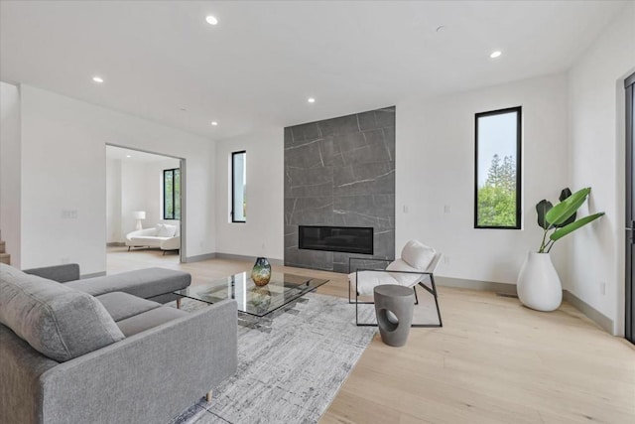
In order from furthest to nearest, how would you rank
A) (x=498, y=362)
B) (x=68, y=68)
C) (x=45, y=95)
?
(x=45, y=95) → (x=68, y=68) → (x=498, y=362)

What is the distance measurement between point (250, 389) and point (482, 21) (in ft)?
11.7

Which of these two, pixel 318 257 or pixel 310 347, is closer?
pixel 310 347

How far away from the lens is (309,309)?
10.0 feet

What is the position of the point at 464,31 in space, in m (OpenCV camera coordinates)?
(1.44, -1.76, 2.59)

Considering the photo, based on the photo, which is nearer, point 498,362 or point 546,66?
point 498,362

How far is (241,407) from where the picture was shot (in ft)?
5.01

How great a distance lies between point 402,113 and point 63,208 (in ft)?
18.1

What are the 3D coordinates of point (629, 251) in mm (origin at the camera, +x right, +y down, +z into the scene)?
(2740, 348, 2330)

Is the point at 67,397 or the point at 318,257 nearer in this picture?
the point at 67,397

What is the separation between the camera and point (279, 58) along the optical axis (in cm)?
303

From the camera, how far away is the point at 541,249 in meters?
3.14

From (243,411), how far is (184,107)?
4551mm

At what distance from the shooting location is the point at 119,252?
7.49m

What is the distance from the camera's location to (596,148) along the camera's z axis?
8.95 ft

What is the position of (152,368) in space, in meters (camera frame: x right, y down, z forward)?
(-0.73, 0.69, 1.17)

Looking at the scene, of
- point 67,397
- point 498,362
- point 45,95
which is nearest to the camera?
point 67,397

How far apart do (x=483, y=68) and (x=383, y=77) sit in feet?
3.93

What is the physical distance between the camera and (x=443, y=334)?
2.47m

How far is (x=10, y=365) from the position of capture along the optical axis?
1.03 meters

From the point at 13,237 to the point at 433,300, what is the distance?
5847 mm

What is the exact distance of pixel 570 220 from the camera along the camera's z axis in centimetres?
304

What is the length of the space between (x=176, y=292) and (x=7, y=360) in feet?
5.16
